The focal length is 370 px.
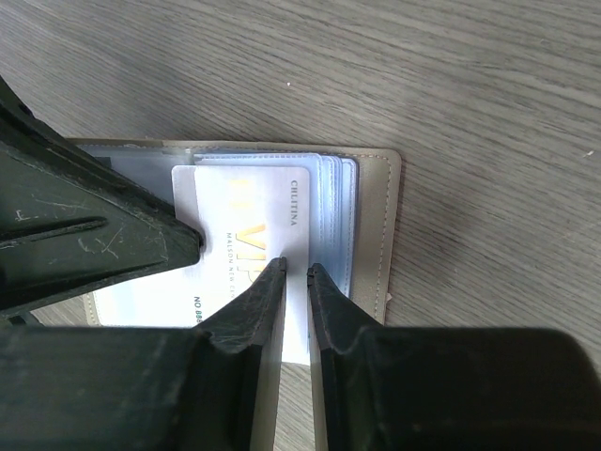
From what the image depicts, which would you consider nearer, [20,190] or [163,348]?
[163,348]

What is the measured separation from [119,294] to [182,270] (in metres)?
0.040

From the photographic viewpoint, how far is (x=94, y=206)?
128 millimetres

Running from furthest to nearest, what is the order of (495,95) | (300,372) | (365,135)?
(300,372), (365,135), (495,95)

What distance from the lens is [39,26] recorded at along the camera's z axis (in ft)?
0.706

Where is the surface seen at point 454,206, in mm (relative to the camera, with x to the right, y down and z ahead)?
(54, -7, 130)

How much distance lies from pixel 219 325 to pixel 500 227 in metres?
0.099

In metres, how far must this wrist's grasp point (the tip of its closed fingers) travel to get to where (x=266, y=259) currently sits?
0.014

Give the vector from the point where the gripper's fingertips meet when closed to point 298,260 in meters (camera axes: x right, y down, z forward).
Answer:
(0.001, -0.003, 0.001)

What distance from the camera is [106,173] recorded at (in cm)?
13.7

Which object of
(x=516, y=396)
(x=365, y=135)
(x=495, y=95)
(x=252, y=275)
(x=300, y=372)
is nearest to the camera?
(x=516, y=396)

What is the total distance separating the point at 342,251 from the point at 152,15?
144 millimetres

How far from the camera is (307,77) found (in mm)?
145

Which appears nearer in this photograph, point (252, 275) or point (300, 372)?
point (252, 275)

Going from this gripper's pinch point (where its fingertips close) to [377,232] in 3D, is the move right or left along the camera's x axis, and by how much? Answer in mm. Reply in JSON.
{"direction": "right", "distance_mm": 33}

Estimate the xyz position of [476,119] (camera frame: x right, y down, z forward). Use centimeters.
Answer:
(5.8, -3.5, 12.1)

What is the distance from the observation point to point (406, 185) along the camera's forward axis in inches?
5.36

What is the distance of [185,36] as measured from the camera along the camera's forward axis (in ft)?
0.551

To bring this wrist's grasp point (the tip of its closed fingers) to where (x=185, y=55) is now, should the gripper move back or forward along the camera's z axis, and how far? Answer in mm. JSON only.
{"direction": "forward", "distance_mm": 21}

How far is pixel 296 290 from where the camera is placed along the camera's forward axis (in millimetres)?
155

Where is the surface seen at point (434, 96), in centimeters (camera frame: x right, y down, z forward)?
(4.5, -4.4, 12.5)

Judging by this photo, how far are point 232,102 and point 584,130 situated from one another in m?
0.130

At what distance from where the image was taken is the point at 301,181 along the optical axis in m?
0.142

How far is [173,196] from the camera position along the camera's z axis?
15.2 centimetres

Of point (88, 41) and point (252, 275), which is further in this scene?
point (88, 41)

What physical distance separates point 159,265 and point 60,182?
0.144 ft

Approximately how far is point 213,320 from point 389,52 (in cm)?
10.7
